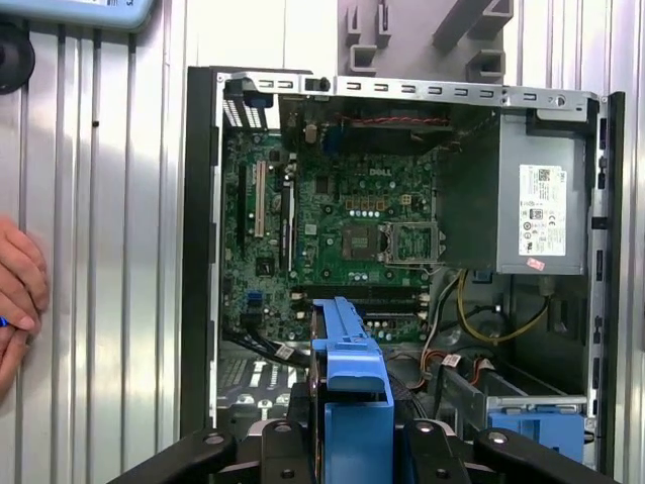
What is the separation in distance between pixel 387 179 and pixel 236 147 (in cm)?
18.1

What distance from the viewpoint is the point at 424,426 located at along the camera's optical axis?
11.7cm

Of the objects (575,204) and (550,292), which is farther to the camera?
(550,292)

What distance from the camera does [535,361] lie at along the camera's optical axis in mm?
430

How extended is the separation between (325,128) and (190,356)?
270 millimetres

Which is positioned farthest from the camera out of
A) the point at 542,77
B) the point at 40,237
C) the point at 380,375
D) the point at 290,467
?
the point at 542,77

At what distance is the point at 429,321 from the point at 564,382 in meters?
0.152

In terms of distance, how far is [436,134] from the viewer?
1.149 ft

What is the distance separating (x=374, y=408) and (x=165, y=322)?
408mm

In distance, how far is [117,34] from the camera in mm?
473

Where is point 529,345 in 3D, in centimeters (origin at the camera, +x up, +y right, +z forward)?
(-11.6, 23.3, 44.8)

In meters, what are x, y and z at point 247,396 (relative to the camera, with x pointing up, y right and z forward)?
(-0.129, -0.063, 0.331)

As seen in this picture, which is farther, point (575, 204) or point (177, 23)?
point (177, 23)

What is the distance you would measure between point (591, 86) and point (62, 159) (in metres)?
0.667

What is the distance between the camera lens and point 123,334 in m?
0.470

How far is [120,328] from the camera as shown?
1.541ft

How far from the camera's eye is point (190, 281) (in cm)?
30.4

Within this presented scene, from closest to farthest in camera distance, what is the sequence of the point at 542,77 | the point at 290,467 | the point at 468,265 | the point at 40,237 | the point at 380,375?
the point at 290,467 → the point at 380,375 → the point at 468,265 → the point at 40,237 → the point at 542,77

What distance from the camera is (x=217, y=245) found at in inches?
12.34

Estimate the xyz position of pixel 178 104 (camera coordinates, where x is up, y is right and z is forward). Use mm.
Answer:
(165, -172, 479)

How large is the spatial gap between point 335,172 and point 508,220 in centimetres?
20.5

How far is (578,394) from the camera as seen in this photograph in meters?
0.344
